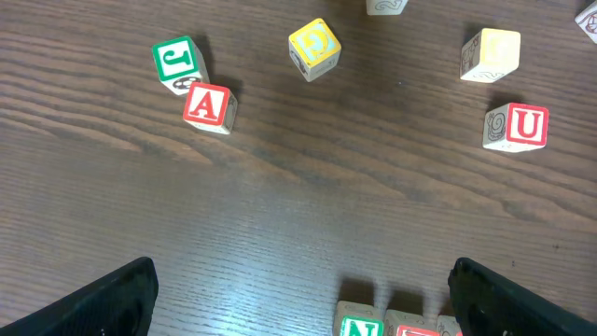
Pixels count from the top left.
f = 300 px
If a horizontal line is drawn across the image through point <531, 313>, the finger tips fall above it.
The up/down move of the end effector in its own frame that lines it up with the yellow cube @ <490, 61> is 5 cm up.
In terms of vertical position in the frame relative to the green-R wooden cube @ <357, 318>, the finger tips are further up.
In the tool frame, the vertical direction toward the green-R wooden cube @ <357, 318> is down.
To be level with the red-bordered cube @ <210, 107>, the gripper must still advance 15 cm.
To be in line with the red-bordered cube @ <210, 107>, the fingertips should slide 7 cm left.
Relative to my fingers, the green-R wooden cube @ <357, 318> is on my right.
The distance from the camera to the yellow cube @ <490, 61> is 23 cm.
